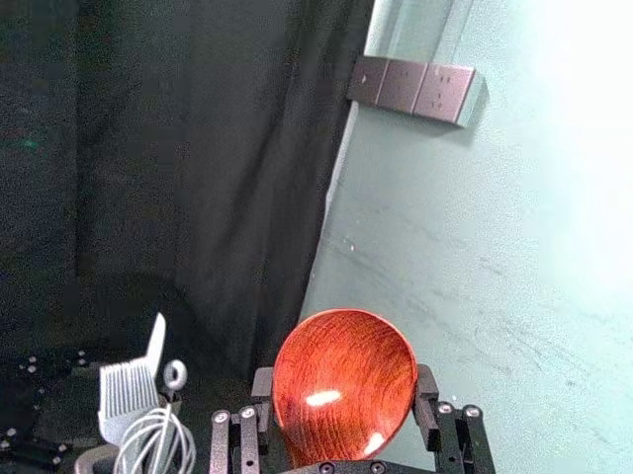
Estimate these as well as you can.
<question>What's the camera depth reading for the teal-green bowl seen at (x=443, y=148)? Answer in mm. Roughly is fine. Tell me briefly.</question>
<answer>No teal-green bowl in view, so I can't say.</answer>
<question>Depth estimate for pixel (x=71, y=127), please. Answer in mm. Roughly is fine. Use a full sentence.</question>
<answer>From the viewpoint of this photo, pixel (x=71, y=127) is 646 mm away.</answer>
